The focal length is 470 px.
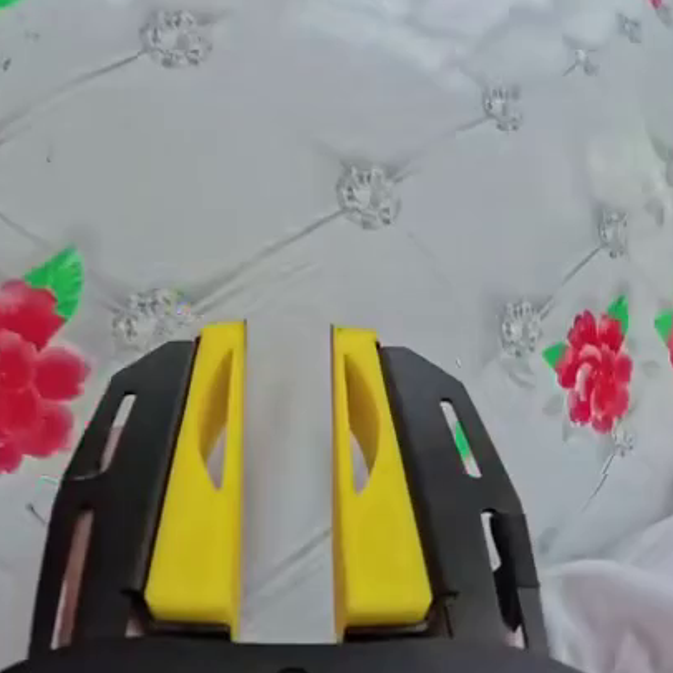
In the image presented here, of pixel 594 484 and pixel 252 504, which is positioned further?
pixel 594 484

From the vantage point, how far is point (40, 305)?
0.19 meters

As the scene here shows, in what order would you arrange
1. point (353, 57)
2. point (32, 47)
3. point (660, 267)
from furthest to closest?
point (660, 267)
point (353, 57)
point (32, 47)

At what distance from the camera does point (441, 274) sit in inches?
10.57

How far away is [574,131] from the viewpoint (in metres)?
0.32

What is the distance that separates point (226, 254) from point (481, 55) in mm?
237

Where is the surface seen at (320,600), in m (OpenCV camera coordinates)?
(-0.007, 0.143, 0.229)

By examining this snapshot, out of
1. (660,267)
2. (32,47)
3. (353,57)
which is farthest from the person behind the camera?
(660,267)

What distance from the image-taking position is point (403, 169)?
0.856 feet

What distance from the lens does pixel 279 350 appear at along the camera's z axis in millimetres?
230

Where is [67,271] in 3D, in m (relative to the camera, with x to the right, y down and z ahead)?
(-0.124, -0.030, 0.191)

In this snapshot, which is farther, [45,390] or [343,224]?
[343,224]

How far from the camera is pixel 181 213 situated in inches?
8.36

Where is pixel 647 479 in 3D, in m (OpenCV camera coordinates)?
(0.273, 0.125, 0.348)

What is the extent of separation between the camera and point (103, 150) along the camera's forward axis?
0.648ft

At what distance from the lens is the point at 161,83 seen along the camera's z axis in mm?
208

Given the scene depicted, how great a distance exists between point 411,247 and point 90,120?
185mm

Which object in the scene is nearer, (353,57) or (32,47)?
(32,47)

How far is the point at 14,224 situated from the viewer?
0.18m

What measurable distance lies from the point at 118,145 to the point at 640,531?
1.584ft

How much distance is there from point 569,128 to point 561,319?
15.3 cm

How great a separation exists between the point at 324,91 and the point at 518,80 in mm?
164

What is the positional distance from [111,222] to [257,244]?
0.237 ft
